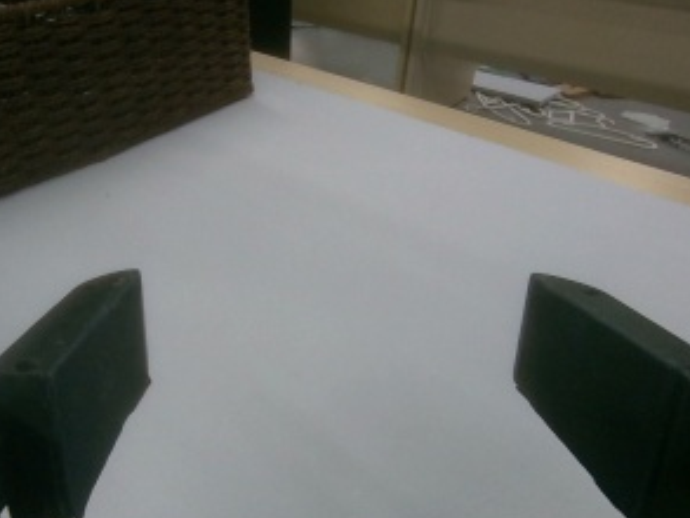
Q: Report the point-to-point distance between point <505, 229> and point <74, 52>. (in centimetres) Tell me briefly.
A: Approximately 32.7 cm.
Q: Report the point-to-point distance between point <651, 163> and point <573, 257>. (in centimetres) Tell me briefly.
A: Approximately 178.3 cm.
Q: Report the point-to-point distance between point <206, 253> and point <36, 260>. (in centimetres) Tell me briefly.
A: Approximately 10.5 cm.
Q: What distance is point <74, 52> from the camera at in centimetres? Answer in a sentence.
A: Its depth is about 34.9 cm.
